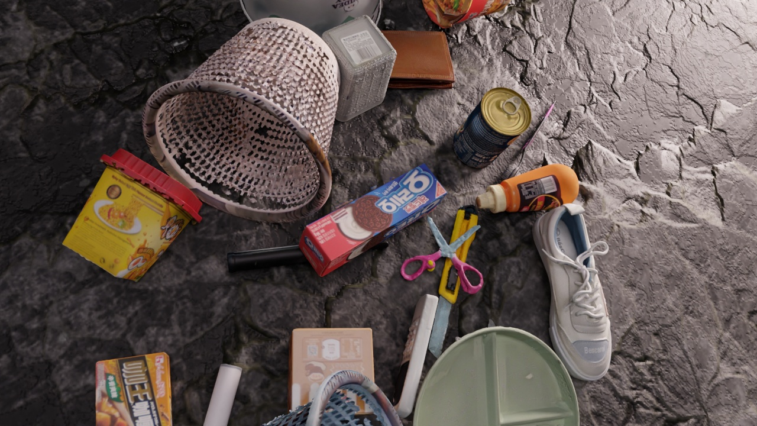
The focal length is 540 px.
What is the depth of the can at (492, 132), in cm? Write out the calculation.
Opposite edges: (521, 96), (458, 158)
Real span: about 12.9 cm
Apparent span = sqrt((521 - 458)^2 + (158 - 96)^2) = 88 px
Depth = focal length * real span / apparent span = 540 * 12.9 / 88 = 79.2 cm
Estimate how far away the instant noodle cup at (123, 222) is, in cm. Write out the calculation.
Opposite edges: (100, 159), (201, 220)
Real span: about 13.9 cm
Apparent span = sqrt((201 - 100)^2 + (220 - 159)^2) = 118 px
Depth = focal length * real span / apparent span = 540 * 13.9 / 118 = 63.6 cm
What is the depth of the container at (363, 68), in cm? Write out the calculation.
Opposite edges: (355, 18), (370, 109)
Real span: about 13.1 cm
Apparent span = sqrt((370 - 355)^2 + (109 - 18)^2) = 92 px
Depth = focal length * real span / apparent span = 540 * 13.1 / 92 = 76.9 cm
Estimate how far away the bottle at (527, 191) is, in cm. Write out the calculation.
Opposite edges: (477, 207), (578, 178)
Real span: about 15.3 cm
Apparent span = sqrt((578 - 477)^2 + (207 - 178)^2) = 105 px
Depth = focal length * real span / apparent span = 540 * 15.3 / 105 = 78.7 cm
